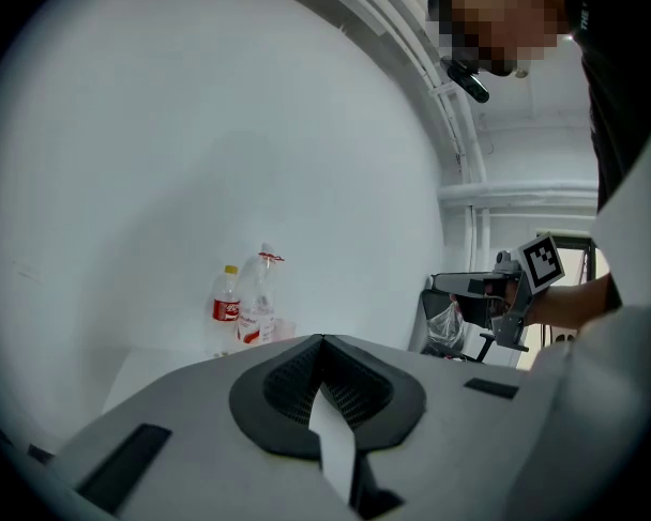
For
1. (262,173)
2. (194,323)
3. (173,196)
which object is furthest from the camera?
(262,173)

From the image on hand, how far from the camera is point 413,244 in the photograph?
1063mm

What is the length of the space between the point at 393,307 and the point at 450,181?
205.0 cm

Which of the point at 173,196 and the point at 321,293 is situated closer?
the point at 173,196

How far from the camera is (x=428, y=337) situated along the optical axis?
3.713 feet

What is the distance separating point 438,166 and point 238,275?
2.38 m

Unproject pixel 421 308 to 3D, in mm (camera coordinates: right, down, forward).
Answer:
(842, 426, 1283)

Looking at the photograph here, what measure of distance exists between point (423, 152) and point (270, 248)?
5.456 feet

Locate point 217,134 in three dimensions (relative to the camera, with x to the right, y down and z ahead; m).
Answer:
(-0.256, -0.303, 0.281)

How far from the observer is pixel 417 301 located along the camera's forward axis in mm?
1247

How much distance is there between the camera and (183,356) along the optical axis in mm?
278

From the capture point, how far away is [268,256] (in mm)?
368

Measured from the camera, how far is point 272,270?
420 mm

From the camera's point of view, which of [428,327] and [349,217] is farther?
[428,327]

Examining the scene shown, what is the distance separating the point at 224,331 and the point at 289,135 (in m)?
0.57

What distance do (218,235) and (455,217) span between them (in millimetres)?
2533

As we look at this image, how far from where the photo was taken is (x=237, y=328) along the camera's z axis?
1.099 ft

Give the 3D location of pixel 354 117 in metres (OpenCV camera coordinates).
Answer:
(0.138, -0.648, 0.580)

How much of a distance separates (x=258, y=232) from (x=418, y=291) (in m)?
1.30

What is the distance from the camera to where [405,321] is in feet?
3.65

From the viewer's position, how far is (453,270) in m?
1.79

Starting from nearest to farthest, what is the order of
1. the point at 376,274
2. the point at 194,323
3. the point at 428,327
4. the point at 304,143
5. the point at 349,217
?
1. the point at 194,323
2. the point at 304,143
3. the point at 349,217
4. the point at 376,274
5. the point at 428,327

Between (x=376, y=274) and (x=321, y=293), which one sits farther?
(x=376, y=274)
